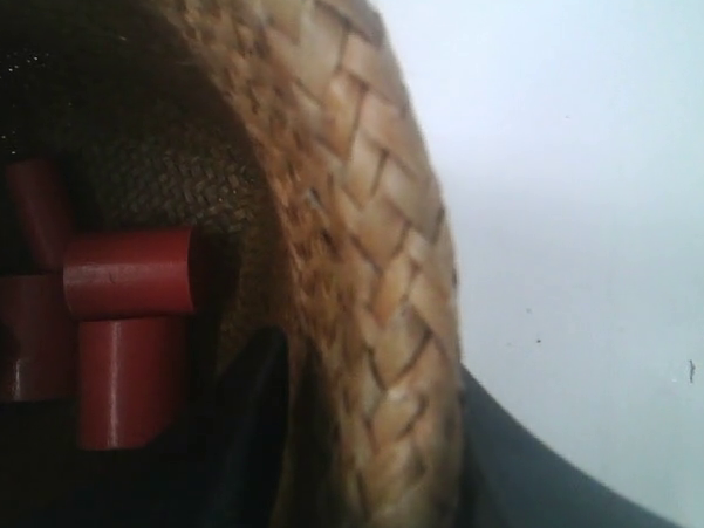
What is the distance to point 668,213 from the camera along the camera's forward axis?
0.390m

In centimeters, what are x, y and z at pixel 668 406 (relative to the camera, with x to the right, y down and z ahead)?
(19.6, 8.8, 36.4)

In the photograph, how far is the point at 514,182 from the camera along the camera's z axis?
1.222ft

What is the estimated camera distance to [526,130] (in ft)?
1.250

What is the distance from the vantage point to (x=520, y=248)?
36.5 centimetres

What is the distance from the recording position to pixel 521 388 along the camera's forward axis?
349mm

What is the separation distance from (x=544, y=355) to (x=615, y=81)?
0.660 ft

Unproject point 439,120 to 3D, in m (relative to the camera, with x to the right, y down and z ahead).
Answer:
(0.057, -0.093, 0.370)

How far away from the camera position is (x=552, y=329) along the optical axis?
359mm

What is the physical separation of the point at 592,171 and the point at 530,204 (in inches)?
2.07

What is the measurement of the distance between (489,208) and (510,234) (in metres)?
0.021

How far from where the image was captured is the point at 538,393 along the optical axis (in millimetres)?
350

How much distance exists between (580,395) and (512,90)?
0.200 m

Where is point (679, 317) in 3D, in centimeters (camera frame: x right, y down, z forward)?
(21.2, 3.5, 37.7)

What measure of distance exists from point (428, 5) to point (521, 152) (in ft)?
0.387

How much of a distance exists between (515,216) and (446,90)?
0.094 meters

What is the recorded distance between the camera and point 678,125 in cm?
40.5

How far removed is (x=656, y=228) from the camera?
38.6 centimetres
